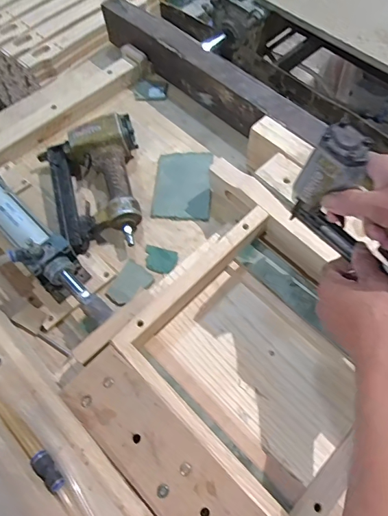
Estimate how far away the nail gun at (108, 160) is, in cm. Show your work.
Edge pixels: (84, 123), (83, 253)
Actual span: about 20.4 cm
Span in the image = sqrt((84 - 83)^2 + (253 - 123)^2) = 130 px
Focal length: about 400 px
Distance from the camera = focal length * actual span / span in the image = 400 * 20.4 / 130 = 62.8 cm
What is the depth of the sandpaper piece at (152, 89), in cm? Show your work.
Edge pixels: (132, 89), (167, 92)
Actual span: about 6.6 cm
Span in the image = sqrt((167 - 132)^2 + (92 - 89)^2) = 35 px
Distance from the camera = focal length * actual span / span in the image = 400 * 6.6 / 35 = 75.4 cm
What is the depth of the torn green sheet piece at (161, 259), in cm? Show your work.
Edge pixels: (145, 259), (178, 259)
Actual span: about 5.0 cm
Span in the image = 178 - 145 = 33 px
Distance from the camera = focal length * actual span / span in the image = 400 * 5.0 / 33 = 60.6 cm
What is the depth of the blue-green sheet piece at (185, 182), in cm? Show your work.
Edge pixels: (182, 153), (182, 220)
Actual span: about 11.2 cm
Span in the image = 220 - 153 = 67 px
Distance from the camera = focal length * actual span / span in the image = 400 * 11.2 / 67 = 66.9 cm
